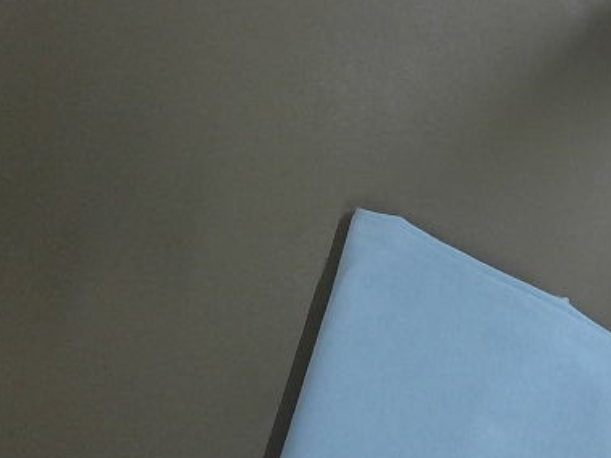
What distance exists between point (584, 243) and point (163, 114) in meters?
0.211

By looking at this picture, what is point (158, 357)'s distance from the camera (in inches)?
10.20

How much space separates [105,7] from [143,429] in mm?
149

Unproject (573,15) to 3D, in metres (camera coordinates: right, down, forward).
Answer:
(0.146, -0.117, 0.392)

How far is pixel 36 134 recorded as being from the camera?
0.257m

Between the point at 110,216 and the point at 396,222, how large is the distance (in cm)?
11.5

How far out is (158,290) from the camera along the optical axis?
26.4 cm

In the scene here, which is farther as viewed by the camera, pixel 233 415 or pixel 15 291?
pixel 233 415

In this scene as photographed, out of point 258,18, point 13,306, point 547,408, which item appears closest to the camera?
point 13,306

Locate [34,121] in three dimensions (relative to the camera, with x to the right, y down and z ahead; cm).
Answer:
(-8.9, -3.6, 25.8)

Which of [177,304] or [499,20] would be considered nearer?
[177,304]

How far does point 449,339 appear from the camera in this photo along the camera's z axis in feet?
1.019

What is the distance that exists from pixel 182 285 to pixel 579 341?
0.620ft

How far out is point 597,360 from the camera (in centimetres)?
34.5

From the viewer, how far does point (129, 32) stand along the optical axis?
0.279 meters

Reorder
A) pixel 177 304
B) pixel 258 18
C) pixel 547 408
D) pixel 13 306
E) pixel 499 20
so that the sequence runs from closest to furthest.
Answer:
pixel 13 306 < pixel 177 304 < pixel 258 18 < pixel 547 408 < pixel 499 20

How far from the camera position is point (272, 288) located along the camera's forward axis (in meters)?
0.282

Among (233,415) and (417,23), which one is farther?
(417,23)

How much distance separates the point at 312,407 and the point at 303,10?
6.36 inches

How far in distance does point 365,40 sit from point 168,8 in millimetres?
87

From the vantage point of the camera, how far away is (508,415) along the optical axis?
0.316 m

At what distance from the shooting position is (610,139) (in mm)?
384

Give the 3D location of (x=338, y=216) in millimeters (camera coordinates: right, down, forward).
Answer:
(13, -5, 300)
